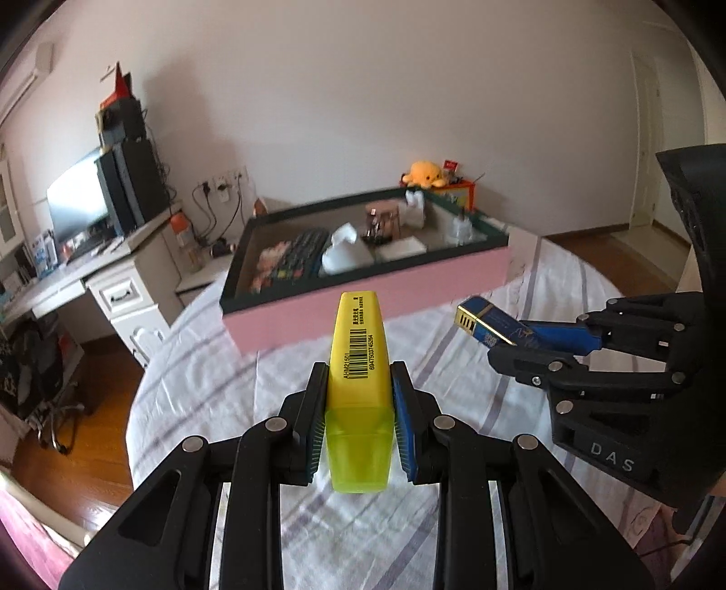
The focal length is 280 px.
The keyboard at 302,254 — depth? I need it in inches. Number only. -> 12.1
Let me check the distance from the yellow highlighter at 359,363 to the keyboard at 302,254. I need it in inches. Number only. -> 8.6
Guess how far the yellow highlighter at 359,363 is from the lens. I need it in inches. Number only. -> 4.4
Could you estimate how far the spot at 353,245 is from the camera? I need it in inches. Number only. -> 10.6
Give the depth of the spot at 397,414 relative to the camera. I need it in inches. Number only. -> 3.7
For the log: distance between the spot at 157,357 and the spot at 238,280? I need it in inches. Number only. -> 5.2
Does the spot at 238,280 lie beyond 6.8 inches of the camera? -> yep
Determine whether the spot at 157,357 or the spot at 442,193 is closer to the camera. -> spot at 157,357
